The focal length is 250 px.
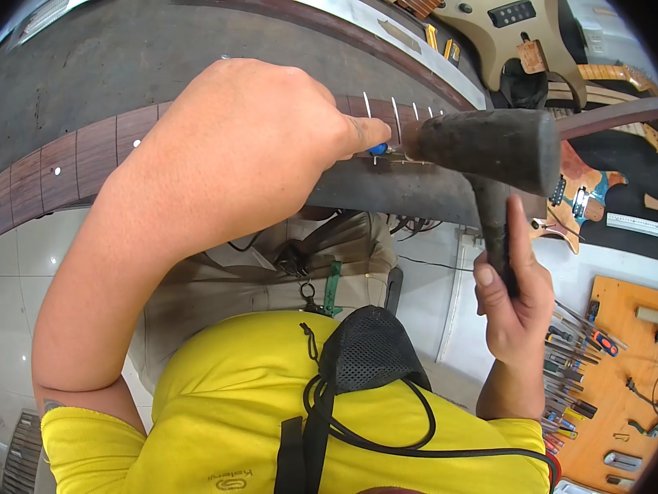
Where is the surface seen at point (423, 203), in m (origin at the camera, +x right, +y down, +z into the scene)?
(0.117, -0.054, 0.295)

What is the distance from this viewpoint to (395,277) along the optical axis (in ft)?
3.33

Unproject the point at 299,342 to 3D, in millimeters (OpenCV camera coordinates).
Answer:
(-36, 117, 293)

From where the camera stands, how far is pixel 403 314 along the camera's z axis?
1047mm

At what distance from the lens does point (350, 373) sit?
0.724 feet

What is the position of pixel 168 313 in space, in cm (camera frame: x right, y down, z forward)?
(-23.1, 9.4, 30.2)

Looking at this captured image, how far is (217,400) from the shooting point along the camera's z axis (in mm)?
191

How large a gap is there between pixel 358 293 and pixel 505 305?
340 mm

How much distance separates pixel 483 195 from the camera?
132mm

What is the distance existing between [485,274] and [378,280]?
0.36m

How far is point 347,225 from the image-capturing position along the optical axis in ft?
1.87

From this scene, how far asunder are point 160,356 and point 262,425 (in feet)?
0.76

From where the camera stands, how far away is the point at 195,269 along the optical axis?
0.35 metres

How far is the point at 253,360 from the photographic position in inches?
10.07

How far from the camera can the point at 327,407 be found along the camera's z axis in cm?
17.9

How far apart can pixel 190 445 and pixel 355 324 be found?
21.5 centimetres
